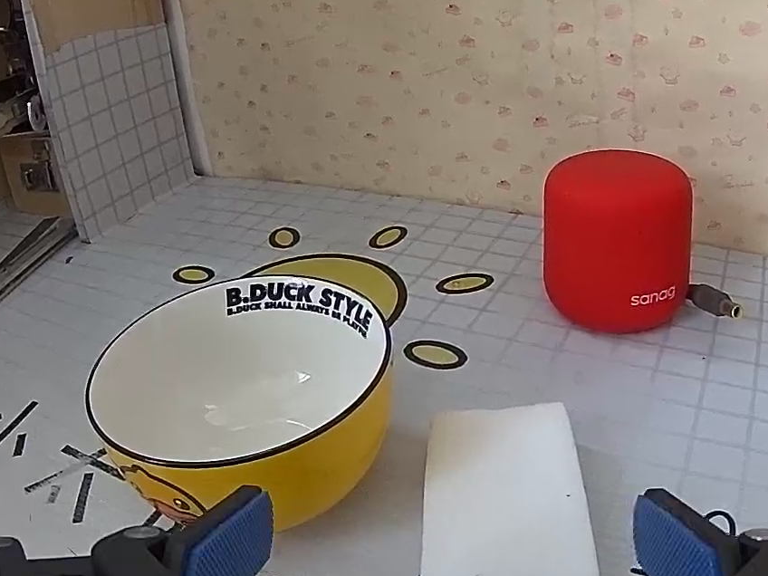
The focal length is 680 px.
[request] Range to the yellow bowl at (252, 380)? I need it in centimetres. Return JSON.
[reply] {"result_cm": 28.2}
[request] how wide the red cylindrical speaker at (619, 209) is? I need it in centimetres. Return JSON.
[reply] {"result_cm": 7.5}
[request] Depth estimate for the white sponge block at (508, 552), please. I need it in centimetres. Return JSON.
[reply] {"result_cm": 21.9}
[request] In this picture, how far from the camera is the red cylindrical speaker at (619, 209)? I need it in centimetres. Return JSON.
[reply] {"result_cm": 30.9}
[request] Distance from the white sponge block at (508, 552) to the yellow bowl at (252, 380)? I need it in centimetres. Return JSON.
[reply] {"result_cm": 13.4}
